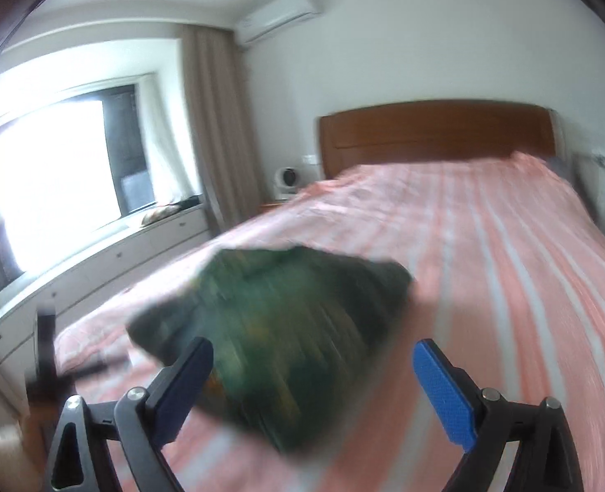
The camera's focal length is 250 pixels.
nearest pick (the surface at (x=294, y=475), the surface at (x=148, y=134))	The surface at (x=294, y=475)
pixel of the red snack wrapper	Red snack wrapper not visible
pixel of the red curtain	Not in the image
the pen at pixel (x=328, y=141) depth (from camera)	Not visible
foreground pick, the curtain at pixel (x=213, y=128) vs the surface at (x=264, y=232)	The surface at (x=264, y=232)
